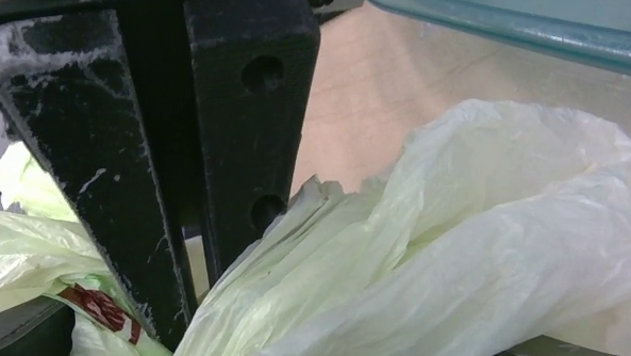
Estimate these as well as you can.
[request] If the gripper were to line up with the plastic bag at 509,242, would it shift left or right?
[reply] right
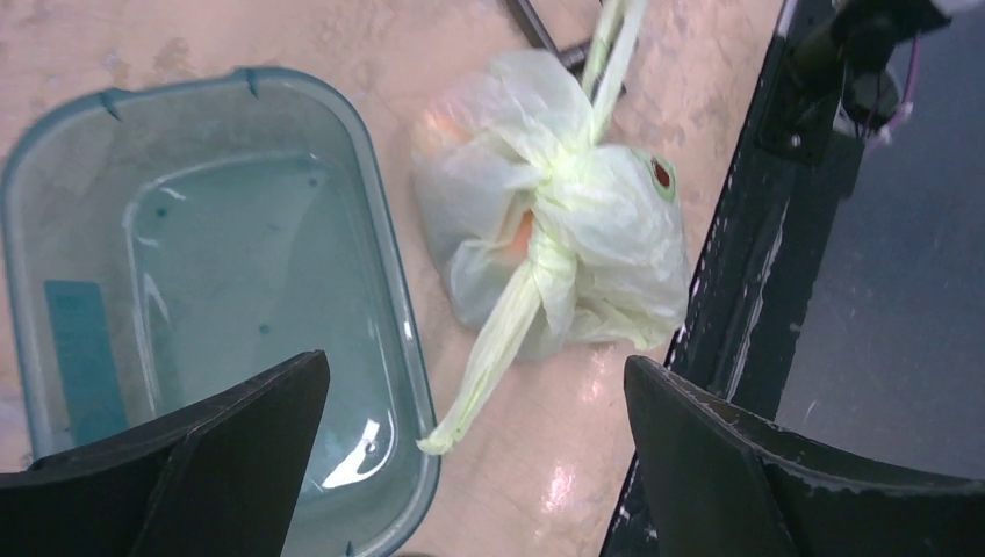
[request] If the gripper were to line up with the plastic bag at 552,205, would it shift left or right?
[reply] right
